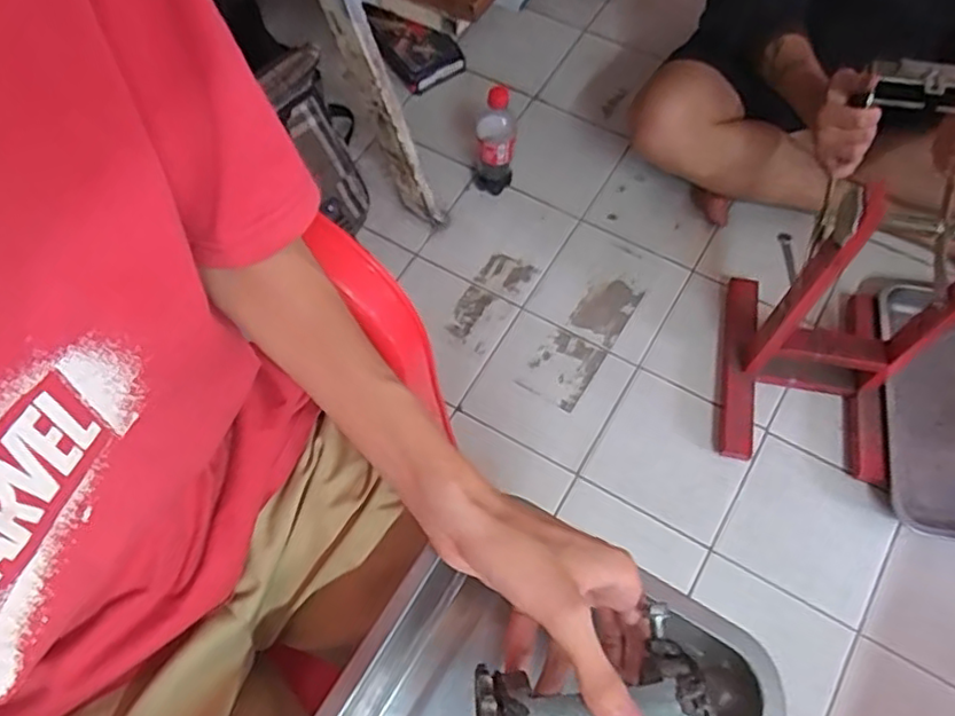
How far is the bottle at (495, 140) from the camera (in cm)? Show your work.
Opposite edges: (495, 84), (493, 196)
Physical size ~ 18.1 cm
Size in pixels = sqrt((495 - 493)**2 + (196 - 84)**2) = 112 px
Focal length ~ 710 px
Depth = focal length * physical size / size in pixels = 710 * 18.1 / 112 = 114.7 cm
